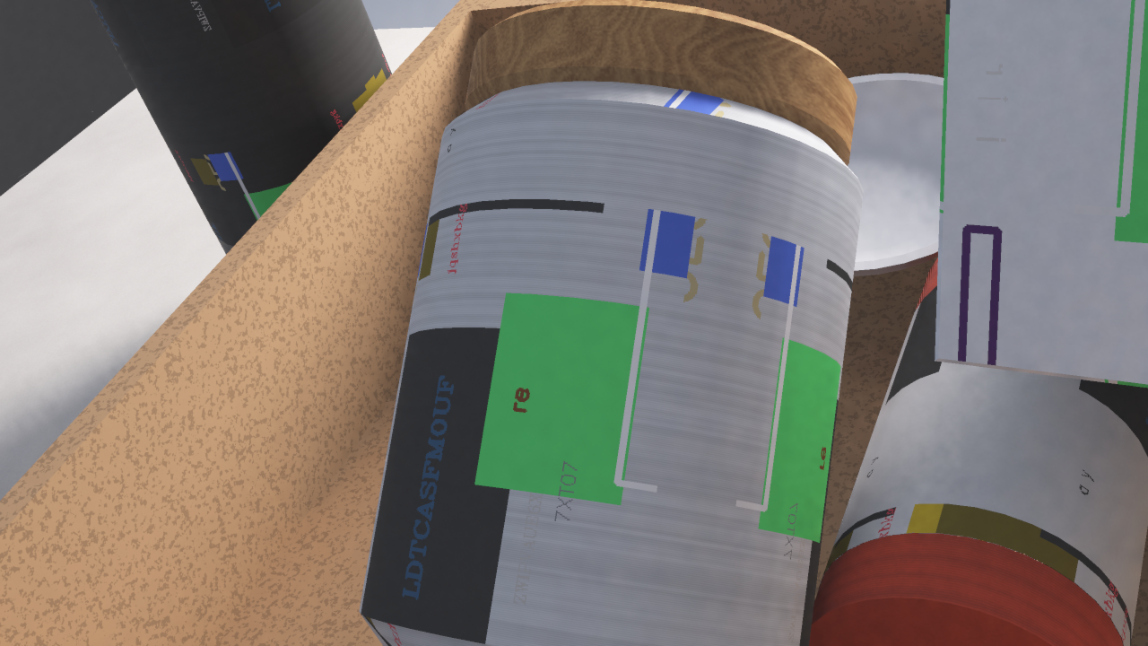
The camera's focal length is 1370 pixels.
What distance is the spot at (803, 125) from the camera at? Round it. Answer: 24 centimetres
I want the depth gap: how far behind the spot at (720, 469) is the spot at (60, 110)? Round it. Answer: 143 centimetres
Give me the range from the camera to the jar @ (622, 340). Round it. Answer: 22 centimetres
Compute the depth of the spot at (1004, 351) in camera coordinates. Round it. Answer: 21 centimetres
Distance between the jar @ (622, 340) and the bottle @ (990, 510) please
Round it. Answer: 8 centimetres
